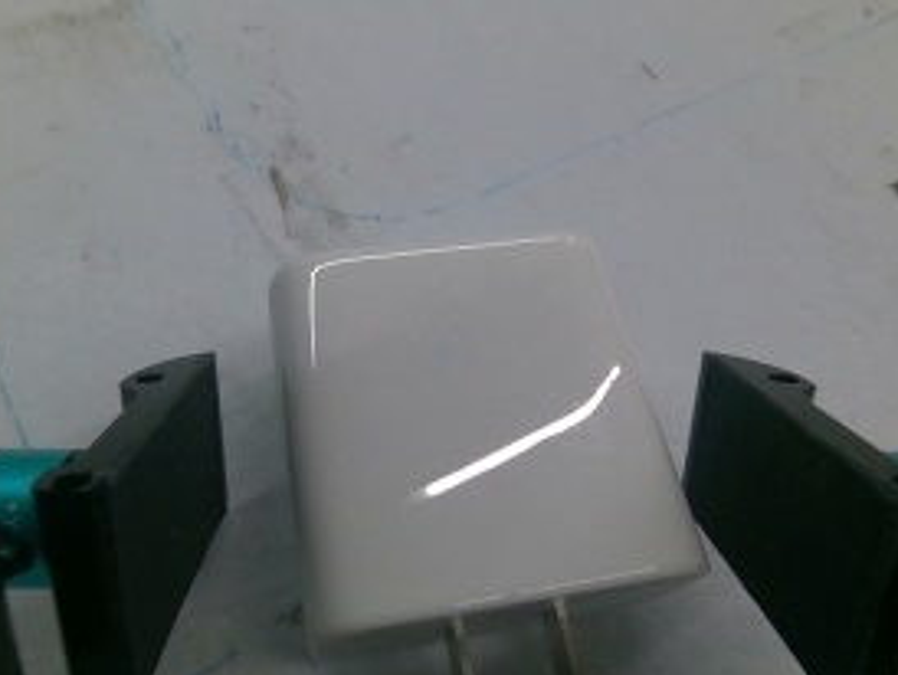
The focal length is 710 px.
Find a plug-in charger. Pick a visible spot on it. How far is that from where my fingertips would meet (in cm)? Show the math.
Where the fingertips would meet: at (454, 440), depth ≈ 11.4 cm
Plug-in charger: at (493, 502), depth ≈ 8.1 cm
Ahead = object depth − fingertip depth = 8.1 − 11.4 = -3.3 cm
Right of the fingertips ≈ 0.2 cm
Down from the fingertips ≈ 0.5 cm
Total distance = √(ahead² + right² + down²) = √((-3.3)² + 0.2² + 0.5²) = 3.3 cm
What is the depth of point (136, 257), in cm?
12.5
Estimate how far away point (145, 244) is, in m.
0.13
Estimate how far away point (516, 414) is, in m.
0.09
